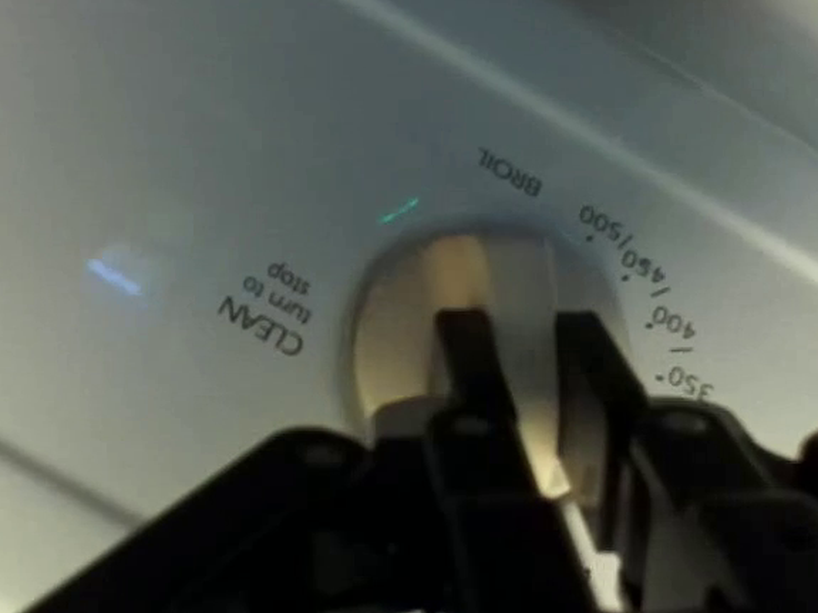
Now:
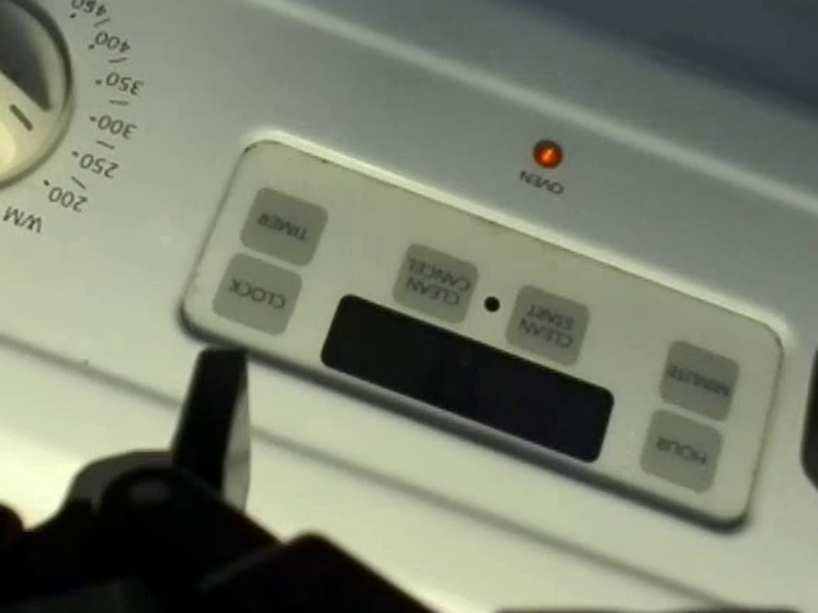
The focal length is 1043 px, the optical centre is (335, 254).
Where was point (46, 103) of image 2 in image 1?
hidden
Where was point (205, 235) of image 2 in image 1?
out of view
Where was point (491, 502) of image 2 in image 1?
out of view
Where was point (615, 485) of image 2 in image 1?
out of view
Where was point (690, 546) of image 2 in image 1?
out of view
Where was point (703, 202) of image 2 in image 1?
out of view
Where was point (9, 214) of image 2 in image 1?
hidden
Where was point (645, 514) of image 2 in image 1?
out of view
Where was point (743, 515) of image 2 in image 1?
out of view
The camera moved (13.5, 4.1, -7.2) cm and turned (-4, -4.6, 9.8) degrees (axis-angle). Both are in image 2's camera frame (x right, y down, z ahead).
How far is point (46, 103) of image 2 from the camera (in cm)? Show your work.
Match in image 1: hidden, so can't triangulate
Estimated depth: about 25.0 cm
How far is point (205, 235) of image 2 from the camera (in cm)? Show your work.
Match in image 1: out of view, so can't triangulate
Estimated depth: about 25.4 cm
